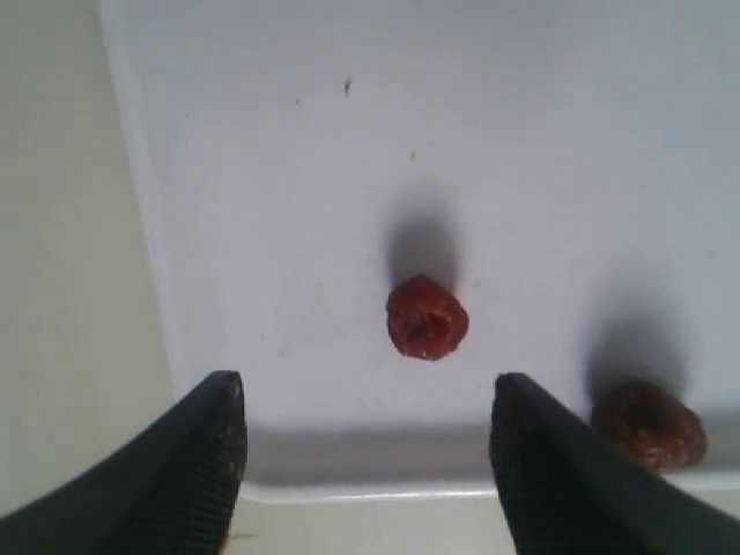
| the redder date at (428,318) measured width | 2.5 centimeters |
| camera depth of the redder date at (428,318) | 16.6 centimeters |
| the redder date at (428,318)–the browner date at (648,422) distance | 6.9 centimeters |
